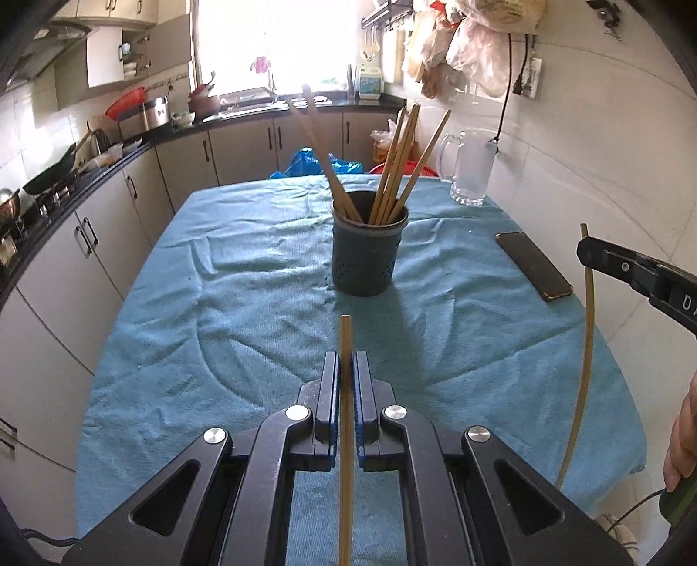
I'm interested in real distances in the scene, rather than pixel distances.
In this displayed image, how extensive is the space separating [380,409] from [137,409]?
27.1cm

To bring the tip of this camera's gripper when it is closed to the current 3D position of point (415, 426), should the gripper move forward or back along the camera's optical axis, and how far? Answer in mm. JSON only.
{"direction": "back", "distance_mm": 65}

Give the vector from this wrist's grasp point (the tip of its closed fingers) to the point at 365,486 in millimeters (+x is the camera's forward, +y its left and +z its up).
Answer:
(41, -15, -122)

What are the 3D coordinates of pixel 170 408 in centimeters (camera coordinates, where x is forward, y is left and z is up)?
(20.3, 17.4, -11.6)

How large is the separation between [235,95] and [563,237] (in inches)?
82.86

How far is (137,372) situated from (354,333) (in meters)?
0.256

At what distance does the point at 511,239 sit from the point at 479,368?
286 millimetres

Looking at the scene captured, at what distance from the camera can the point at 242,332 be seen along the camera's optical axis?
276mm

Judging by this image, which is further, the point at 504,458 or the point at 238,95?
the point at 238,95

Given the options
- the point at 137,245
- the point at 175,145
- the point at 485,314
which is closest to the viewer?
the point at 485,314

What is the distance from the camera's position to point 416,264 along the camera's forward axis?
365mm

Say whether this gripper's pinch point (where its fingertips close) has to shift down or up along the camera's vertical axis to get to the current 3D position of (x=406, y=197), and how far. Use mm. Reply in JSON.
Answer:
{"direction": "up", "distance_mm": 135}

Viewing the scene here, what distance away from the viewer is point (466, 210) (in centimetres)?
48.8

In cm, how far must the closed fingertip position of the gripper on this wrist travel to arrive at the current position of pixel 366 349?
14.3

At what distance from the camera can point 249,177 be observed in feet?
4.499

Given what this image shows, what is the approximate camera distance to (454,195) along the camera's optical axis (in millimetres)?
530

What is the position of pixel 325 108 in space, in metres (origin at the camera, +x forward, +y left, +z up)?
(1.167, 0.111, 0.951)

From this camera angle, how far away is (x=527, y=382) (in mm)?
232

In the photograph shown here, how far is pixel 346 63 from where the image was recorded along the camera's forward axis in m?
1.377

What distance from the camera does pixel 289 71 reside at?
4.560ft

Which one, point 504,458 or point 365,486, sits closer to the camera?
point 504,458

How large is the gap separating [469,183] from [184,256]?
559 mm

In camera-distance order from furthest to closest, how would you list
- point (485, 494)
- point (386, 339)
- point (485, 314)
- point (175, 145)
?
point (175, 145) > point (485, 314) > point (386, 339) > point (485, 494)

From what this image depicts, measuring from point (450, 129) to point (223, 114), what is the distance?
131.6 cm

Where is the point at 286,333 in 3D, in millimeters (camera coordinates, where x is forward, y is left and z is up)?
(280, 64, -46)

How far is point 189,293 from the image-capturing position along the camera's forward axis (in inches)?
12.32

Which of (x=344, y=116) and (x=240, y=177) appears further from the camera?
(x=240, y=177)
